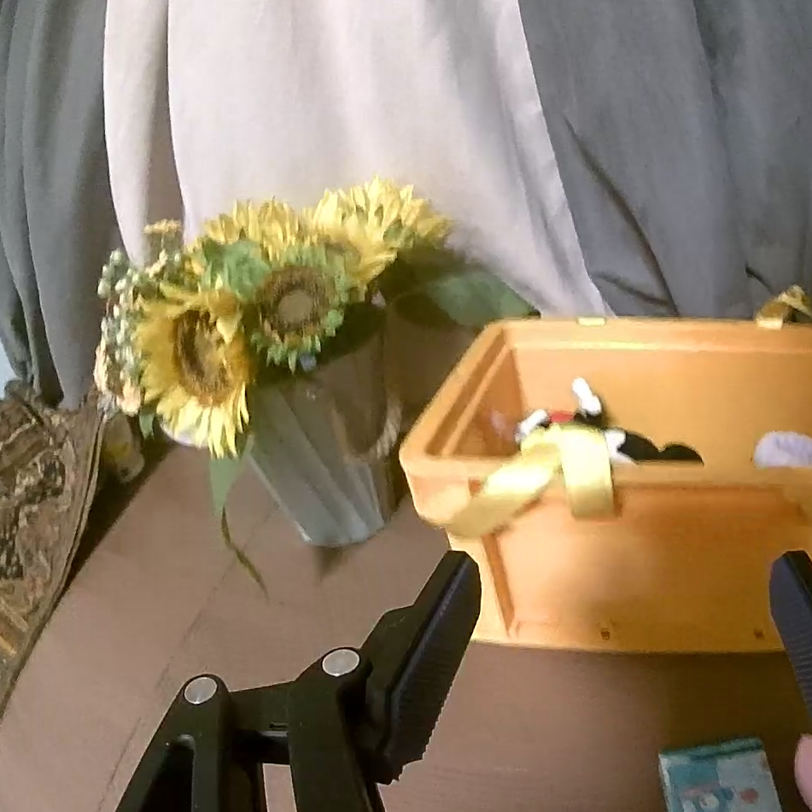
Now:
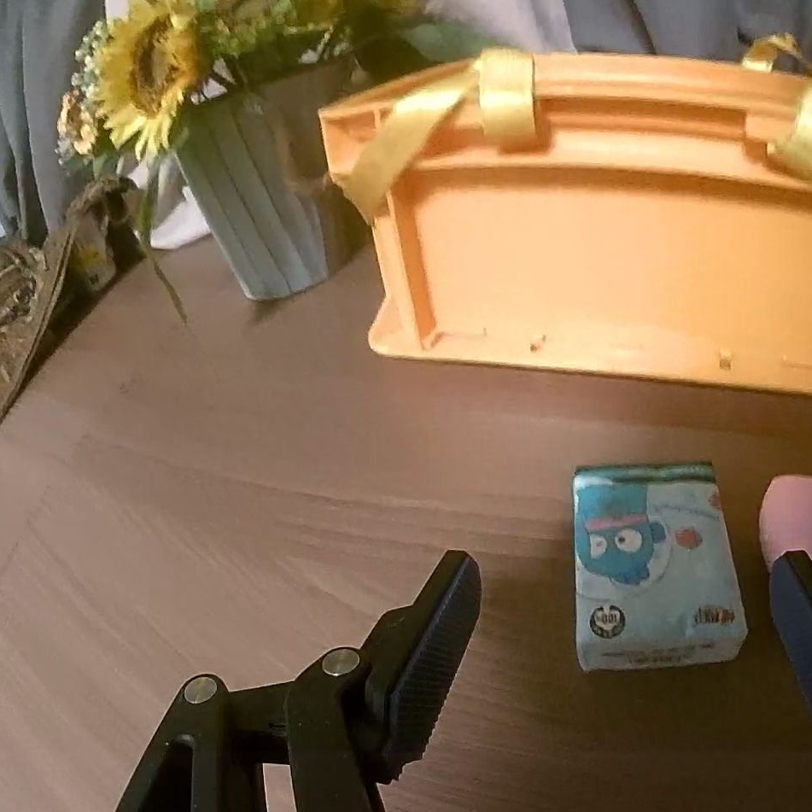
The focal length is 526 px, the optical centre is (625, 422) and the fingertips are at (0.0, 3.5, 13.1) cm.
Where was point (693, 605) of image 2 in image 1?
out of view
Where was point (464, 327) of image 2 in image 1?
[539, 616]
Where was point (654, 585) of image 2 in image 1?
out of view
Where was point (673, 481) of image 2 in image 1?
[733, 754]
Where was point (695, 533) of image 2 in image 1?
[753, 790]
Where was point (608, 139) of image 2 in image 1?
[668, 501]
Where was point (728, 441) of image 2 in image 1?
[765, 698]
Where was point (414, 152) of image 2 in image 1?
[505, 517]
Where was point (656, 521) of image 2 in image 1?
[725, 786]
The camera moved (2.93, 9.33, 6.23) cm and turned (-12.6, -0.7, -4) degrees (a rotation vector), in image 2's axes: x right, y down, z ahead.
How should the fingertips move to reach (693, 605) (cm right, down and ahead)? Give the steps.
Match in image 1: out of view, so can't triangulate
Depth by eye ≈ 15.0 cm
Right of the camera ≈ 2.1 cm
Down from the camera ≈ 5.5 cm
From the fingertips = (right, down, depth) − fingertips = (2.1, 5.5, 15.0) − (0.0, 3.5, 13.1) = (2.1, 2.0, 1.9) cm
Is that point where the fingertips would close? no
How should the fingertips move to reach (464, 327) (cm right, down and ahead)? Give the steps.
Match in image 1: (539, 616)
Lens distortion: too large to triangulate
Depth by eye ≈ 25.8 cm
Right of the camera ≈ -8.3 cm
Down from the camera ≈ -4.9 cm
From the fingertips = (right, down, depth) − fingertips = (-8.3, -4.9, 25.8) − (0.0, 3.5, 13.1) = (-8.3, -8.4, 12.7) cm
Is that point where the fingertips would close? no
